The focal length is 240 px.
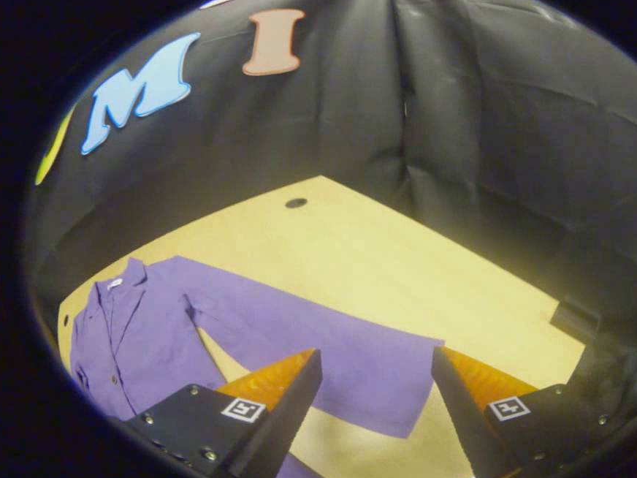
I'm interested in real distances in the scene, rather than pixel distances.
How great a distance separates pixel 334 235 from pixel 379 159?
408 millimetres

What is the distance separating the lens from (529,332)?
0.14 m

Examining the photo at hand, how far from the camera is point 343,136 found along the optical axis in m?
0.59

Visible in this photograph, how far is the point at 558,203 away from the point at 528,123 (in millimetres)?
208

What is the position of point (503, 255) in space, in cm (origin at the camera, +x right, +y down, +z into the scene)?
(45.9, 4.2, 45.4)

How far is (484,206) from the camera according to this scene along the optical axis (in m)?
0.46

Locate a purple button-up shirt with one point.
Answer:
(128, 333)

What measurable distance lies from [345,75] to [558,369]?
0.77 m

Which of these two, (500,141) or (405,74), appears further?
(405,74)

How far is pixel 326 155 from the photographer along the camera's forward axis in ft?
2.08

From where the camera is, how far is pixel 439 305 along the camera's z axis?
0.20m

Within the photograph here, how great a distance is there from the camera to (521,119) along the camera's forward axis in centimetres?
28.8

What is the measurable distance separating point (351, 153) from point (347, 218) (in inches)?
13.35

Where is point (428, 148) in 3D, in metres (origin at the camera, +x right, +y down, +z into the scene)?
(0.272, -0.277, 0.525)

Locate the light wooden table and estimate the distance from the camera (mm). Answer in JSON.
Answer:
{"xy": [361, 267], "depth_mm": 273}

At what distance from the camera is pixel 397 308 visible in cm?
21.4

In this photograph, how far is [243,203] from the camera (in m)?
0.53

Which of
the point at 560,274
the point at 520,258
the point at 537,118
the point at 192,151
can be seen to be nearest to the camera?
the point at 537,118

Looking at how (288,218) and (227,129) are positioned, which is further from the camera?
(227,129)
